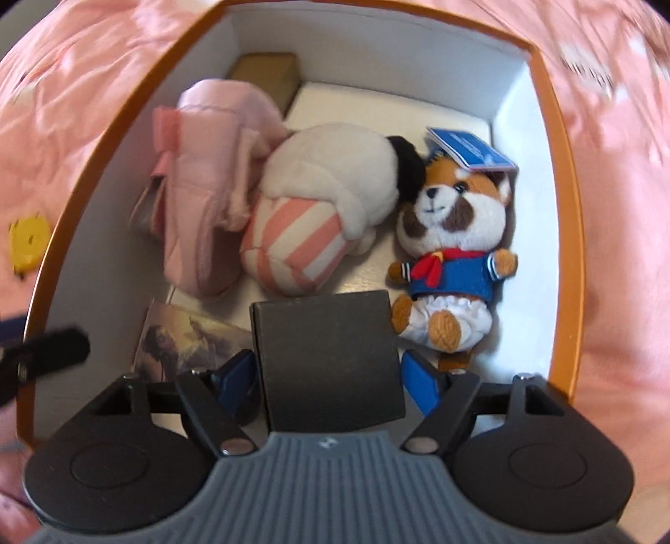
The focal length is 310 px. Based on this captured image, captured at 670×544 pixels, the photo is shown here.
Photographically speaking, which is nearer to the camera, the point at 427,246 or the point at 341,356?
the point at 341,356

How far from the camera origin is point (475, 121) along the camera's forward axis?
210mm

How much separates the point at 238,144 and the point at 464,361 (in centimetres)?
17.8

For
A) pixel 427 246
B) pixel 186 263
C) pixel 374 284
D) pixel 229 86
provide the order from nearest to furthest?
pixel 229 86 → pixel 186 263 → pixel 427 246 → pixel 374 284

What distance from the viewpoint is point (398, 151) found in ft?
0.548

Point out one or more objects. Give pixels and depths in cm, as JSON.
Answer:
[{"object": "pink pouch", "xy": [205, 188], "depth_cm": 13.6}, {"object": "raccoon plush", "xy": [452, 251], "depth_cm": 16.1}, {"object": "striped plush", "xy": [310, 209], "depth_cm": 15.0}, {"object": "dark grey box", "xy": [327, 356], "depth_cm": 13.2}, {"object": "brown block", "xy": [268, 75], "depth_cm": 18.7}, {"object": "picture card", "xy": [189, 343], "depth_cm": 18.1}]

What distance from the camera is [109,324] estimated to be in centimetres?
15.0

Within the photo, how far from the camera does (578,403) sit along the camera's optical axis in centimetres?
12.3

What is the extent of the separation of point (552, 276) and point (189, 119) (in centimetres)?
17.7

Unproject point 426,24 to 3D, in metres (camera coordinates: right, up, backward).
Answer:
(0.062, 0.166, -0.145)

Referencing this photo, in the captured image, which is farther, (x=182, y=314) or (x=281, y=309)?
(x=182, y=314)

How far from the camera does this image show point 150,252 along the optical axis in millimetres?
176

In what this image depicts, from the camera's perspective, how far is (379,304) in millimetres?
146

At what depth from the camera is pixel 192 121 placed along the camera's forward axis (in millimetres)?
125

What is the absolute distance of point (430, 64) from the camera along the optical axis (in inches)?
6.96

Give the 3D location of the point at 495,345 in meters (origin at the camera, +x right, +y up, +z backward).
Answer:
(0.090, -0.035, -0.153)

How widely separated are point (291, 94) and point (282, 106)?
0.019 meters

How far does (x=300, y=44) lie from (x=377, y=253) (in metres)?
0.169
